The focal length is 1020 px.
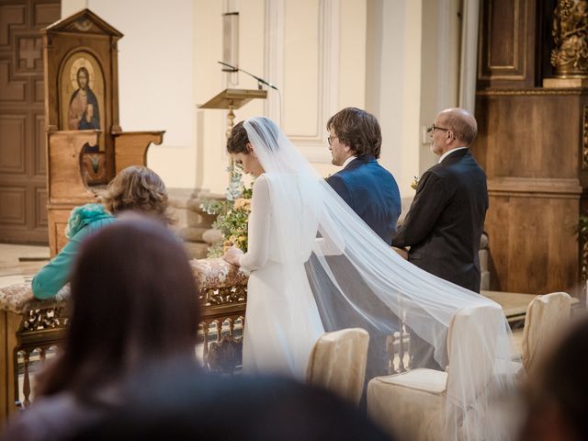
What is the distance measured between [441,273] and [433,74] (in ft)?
15.3

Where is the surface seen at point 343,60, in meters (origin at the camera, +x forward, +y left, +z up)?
(9.16, -0.44, 1.44)

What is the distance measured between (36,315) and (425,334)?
4.86 ft

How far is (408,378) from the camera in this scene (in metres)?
4.04

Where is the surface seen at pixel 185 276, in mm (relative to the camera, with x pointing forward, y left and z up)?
(1356, 145, -74)

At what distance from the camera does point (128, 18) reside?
1032 centimetres

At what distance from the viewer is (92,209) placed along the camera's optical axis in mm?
3486

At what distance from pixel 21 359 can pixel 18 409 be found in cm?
242

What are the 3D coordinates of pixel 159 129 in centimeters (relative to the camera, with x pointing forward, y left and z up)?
(1022, 135, 92)

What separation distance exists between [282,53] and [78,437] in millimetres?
8654

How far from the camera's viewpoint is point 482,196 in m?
4.80

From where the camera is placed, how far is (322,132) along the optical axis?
927 cm

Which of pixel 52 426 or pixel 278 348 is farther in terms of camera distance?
pixel 278 348

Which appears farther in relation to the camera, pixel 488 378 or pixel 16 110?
pixel 16 110

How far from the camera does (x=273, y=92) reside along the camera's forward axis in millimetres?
9492

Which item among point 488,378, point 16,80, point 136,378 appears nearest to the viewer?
point 136,378

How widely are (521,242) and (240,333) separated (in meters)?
3.82

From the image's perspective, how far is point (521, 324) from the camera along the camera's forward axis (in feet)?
26.2

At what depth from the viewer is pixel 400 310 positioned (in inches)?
156

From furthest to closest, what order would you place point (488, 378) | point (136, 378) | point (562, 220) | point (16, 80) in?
1. point (16, 80)
2. point (562, 220)
3. point (488, 378)
4. point (136, 378)

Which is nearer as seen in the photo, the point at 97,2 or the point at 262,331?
the point at 262,331

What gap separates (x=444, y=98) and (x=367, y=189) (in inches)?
202

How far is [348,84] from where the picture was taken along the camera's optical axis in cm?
914
